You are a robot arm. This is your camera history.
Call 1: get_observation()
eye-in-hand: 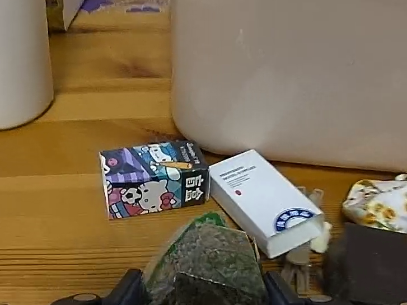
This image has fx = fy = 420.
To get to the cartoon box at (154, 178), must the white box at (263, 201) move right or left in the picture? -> left
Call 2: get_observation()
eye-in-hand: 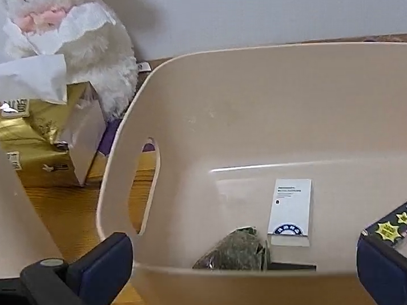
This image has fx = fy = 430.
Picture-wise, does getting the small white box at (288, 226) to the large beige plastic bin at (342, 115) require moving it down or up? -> up
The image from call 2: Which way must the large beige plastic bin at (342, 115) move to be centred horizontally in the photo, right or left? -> left
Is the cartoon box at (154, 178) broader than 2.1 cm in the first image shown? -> yep
